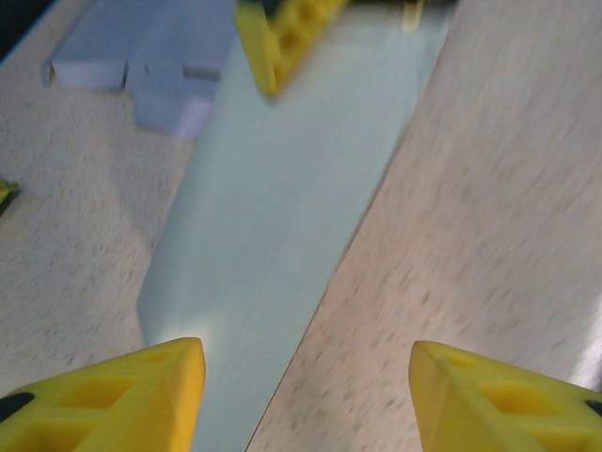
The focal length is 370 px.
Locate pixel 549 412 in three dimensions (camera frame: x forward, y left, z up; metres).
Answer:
(0.061, -0.042, -0.031)

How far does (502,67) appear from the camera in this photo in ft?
0.94

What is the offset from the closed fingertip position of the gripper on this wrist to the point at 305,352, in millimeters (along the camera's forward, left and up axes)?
(149, -2, -50)

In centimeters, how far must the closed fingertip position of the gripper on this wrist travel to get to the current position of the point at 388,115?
9.3

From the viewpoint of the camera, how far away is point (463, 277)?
0.770 feet

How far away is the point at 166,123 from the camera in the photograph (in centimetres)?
35.1

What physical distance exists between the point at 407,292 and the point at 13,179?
416mm

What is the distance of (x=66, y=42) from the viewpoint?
450 mm

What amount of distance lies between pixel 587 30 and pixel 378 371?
0.30 metres

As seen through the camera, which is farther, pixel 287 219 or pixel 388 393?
pixel 388 393

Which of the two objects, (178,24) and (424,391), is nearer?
(424,391)

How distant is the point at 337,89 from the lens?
15.4cm

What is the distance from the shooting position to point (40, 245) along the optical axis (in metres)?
0.34

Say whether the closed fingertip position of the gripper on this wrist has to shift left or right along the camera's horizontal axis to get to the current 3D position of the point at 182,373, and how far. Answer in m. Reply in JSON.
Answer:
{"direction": "left", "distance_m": 0.027}

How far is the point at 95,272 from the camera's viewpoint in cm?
31.2

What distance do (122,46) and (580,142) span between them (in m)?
0.44

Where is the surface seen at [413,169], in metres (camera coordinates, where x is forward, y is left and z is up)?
(0.273, -0.084, 0.042)

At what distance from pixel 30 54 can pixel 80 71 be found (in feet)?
0.43

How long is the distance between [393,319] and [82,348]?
0.792 feet

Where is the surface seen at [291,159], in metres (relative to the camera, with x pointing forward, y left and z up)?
(0.163, 0.004, 0.029)

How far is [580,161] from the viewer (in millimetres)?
243

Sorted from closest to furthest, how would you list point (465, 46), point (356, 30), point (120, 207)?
point (356, 30) → point (465, 46) → point (120, 207)

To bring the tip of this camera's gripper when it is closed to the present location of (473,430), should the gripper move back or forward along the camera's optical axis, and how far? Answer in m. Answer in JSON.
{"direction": "back", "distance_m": 0.033}

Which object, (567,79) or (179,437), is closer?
(179,437)

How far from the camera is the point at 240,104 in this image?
0.605ft

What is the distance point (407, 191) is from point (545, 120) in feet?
0.36

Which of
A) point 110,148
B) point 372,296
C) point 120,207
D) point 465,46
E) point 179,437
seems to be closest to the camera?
point 179,437
